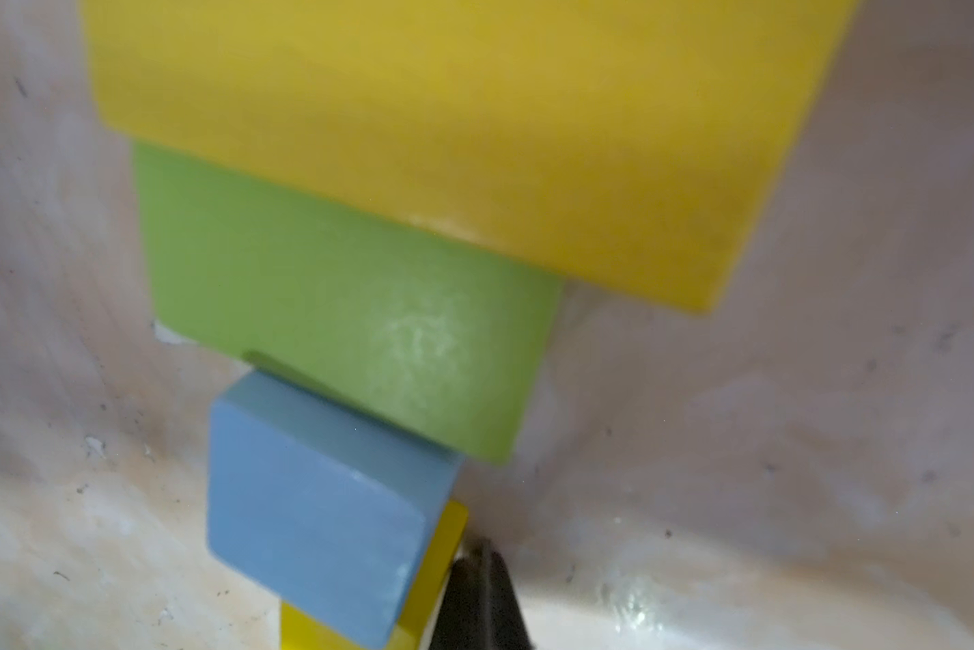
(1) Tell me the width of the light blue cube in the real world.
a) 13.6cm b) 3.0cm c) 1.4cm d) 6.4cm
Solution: b)
